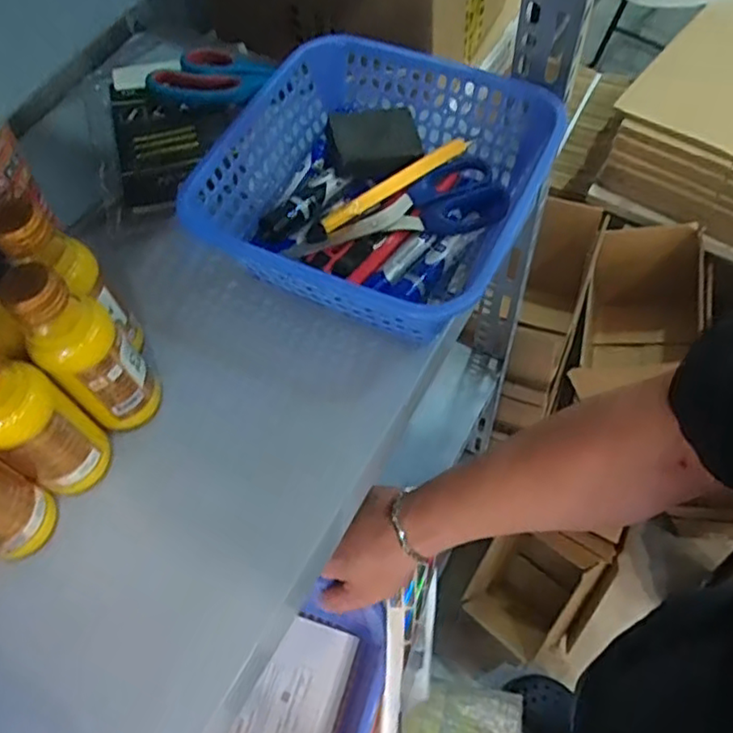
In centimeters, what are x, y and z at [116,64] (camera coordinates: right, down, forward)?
(-21.0, -25.4, 54.1)

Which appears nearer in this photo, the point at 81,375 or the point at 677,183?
the point at 81,375

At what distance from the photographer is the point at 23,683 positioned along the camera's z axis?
33.1 centimetres

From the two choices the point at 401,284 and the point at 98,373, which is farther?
the point at 401,284

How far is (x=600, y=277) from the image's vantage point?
0.936 m

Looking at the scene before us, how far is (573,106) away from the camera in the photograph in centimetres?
114.3

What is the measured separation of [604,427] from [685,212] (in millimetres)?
566

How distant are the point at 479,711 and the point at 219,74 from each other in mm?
909

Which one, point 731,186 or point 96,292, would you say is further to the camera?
point 731,186

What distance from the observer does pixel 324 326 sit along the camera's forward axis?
16.56 inches

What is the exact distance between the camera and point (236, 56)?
0.538 meters

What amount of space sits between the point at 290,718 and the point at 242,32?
0.646 m

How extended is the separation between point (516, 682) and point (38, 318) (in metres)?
1.201

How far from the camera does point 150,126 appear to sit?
19.80 inches

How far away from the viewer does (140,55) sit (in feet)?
1.790

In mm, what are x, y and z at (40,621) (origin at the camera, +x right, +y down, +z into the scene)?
(-175, 137, 345)

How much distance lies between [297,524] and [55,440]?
0.141 metres

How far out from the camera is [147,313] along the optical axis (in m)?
0.429

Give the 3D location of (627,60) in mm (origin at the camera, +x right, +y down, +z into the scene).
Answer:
(861, -1010, 2119)

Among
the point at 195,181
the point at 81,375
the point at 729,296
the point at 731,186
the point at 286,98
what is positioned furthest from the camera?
the point at 729,296

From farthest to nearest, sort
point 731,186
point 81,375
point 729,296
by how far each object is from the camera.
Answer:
1. point 729,296
2. point 731,186
3. point 81,375

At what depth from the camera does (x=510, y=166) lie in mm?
446

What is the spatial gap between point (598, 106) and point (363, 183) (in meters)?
0.787
